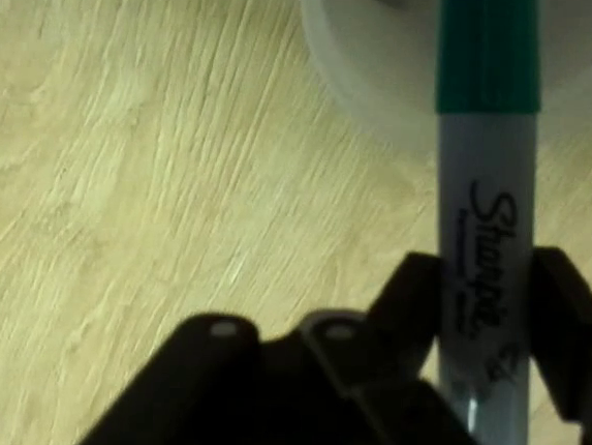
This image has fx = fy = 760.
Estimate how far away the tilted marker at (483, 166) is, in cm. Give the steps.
Physical size ≈ 1.9 cm
Endpoints: (438, 166), (535, 166)
Apparent size = 535 - 438 = 97 px
Depth = focal length · physical size / apparent size = 760 · 1.9 / 97 = 14.9 cm
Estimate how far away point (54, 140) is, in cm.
25.7
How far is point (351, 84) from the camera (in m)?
0.26
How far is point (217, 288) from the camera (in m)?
0.31
